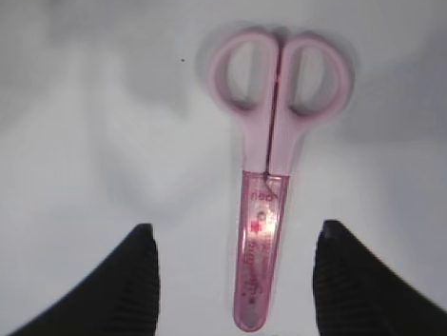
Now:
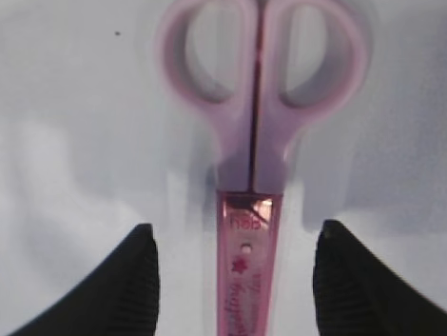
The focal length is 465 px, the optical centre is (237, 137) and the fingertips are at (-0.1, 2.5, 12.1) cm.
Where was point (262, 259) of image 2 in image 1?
[273, 223]
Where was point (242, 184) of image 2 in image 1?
[261, 167]
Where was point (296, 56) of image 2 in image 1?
[303, 80]
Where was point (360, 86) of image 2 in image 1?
[345, 103]
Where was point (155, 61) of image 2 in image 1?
[206, 81]
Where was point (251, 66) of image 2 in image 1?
[272, 85]
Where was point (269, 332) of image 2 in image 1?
[274, 285]
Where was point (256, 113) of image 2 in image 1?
[273, 118]
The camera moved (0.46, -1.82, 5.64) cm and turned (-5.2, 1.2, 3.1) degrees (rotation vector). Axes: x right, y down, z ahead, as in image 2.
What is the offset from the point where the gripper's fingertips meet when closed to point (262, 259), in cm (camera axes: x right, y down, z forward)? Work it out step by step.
Same point in image 1: (273, 223)
Lens distortion: small
With the camera's turn undone = (273, 223) rotated by (5.2, -1.2, -3.1) degrees = (266, 178)
Parallax in y = 178 - 259 = -81 px
Pixels from centre = 178 - 137 = 41 px
Depth = (focal length * move down - pixels from centre * move ahead) / parallax = (465 * (-1.82) - 41 * 5.64) / (-81) = (-846.3 - 231.24) / (-81) = -1077.54 / (-81) = 13.3 cm
Right of the camera = (x - centre x) * depth / focal length = (262 - 237) * 13.3 / 465 = 0.7 cm
Down from the camera = (y - centre y) * depth / focal length = (259 - 137) * 13.3 / 465 = 3.5 cm
Offset = (right, down, depth) - fingertips = (0.7, 3.5, 13.3) - (-0.1, 2.5, 12.1) = (0.8, 1.0, 1.2) cm
If I closed now, would that point be between the fingertips? maybe
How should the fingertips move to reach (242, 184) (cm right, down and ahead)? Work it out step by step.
Same point in image 1: (261, 167)
Lens distortion: small
With the camera's turn undone = (261, 167) rotated by (5.2, -1.2, -3.1) degrees = (252, 124)
Parallax in y = 124 - 184 = -60 px
Pixels from centre = 124 - 137 = -13 px
Depth = (focal length * move down - pixels from centre * move ahead) / parallax = (465 * (-1.82) - (-13) * 5.64) / (-60) = (-846.3 - (-73.32)) / (-60) = -772.98 / (-60) = 12.9 cm
Right of the camera = (x - centre x) * depth / focal length = (242 - 237) * 12.9 / 465 = 0.1 cm
Down from the camera = (y - centre y) * depth / focal length = (184 - 137) * 12.9 / 465 = 1.3 cm
Offset = (right, down, depth) - fingertips = (0.1, 1.3, 12.9) - (-0.1, 2.5, 12.1) = (0.2, -1.2, 0.8) cm
If I closed now, would that point be between the fingertips? maybe
